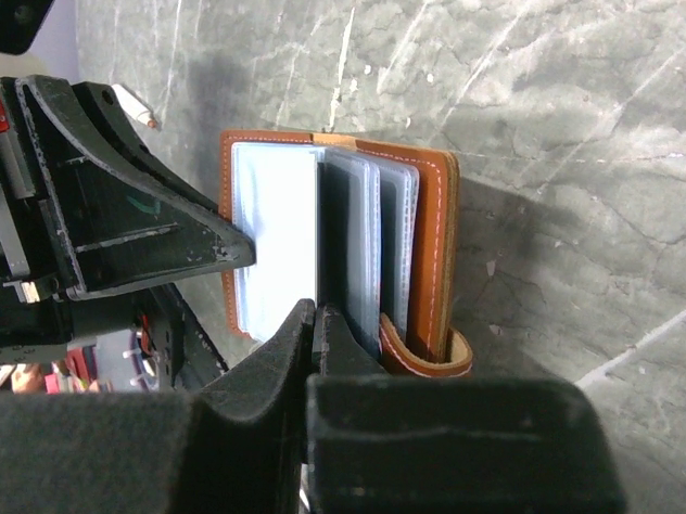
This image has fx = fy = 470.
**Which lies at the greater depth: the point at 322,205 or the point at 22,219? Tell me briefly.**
The point at 22,219 is farther.

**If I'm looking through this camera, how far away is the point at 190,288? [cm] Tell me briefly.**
34.4 cm, roughly.

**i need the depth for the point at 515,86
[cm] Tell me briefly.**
The depth is 11.9 cm.

